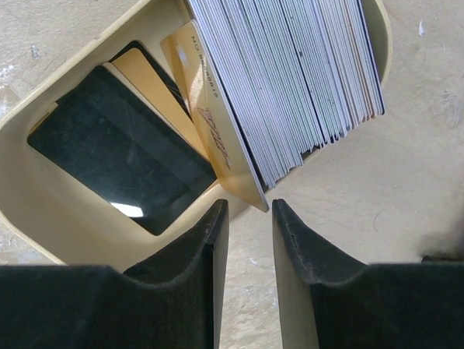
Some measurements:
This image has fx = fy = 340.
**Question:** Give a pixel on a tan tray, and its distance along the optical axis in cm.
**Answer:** 3,157, 14.5 cm

